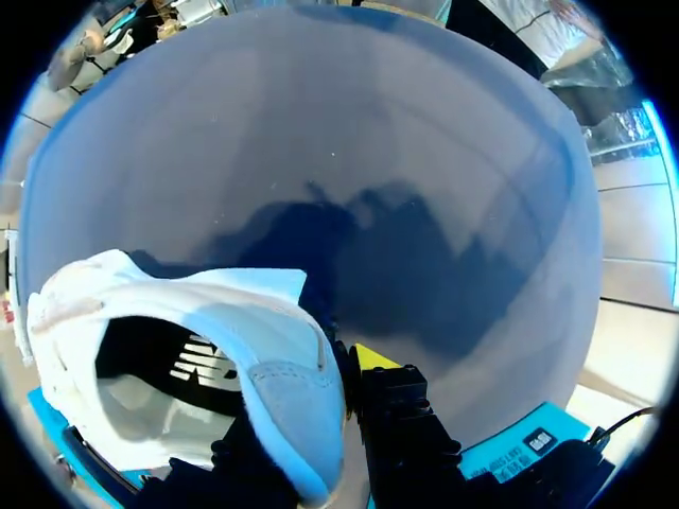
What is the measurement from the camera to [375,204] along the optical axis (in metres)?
0.169

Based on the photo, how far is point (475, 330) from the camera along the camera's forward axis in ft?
0.601

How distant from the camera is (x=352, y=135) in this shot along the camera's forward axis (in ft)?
0.542

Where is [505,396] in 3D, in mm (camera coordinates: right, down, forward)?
(228, 185, 196)

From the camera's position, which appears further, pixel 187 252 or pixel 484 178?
pixel 484 178

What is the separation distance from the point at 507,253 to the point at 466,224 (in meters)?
0.066

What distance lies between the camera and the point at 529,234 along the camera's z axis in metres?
0.189

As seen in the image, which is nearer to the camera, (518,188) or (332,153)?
(332,153)

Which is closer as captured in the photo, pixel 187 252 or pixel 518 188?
pixel 187 252

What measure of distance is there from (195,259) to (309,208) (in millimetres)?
101

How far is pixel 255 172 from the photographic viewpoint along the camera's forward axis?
6.24 inches

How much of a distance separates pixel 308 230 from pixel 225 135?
4.49 inches

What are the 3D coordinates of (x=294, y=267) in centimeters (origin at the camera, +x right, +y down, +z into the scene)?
(-3.2, 0.6, 16.4)

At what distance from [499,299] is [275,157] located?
249 mm

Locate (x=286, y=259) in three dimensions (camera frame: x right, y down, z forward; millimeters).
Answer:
(-37, -1, 163)

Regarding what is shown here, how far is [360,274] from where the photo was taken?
16.9 cm

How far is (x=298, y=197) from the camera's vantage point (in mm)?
163

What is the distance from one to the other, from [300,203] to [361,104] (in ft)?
0.354

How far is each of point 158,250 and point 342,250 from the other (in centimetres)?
16.1

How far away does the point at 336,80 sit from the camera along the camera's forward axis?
0.530 feet

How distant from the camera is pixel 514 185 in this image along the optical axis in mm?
185
